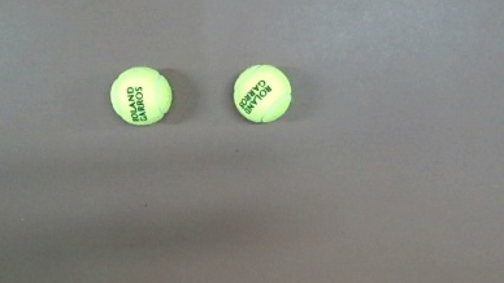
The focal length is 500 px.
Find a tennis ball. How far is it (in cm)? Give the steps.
Location: (139, 91)
Endpoints: (120, 75), (162, 116)
Apparent span = √((162 - 120)² + (116 - 75)²) = 59 px
True span ≈ 6.5 cm
Depth = focal length · true span / apparent span = 500 · 6.5 / 59 = 55.1 cm
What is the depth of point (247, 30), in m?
0.619
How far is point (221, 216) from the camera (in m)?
0.652
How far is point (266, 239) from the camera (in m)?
0.657
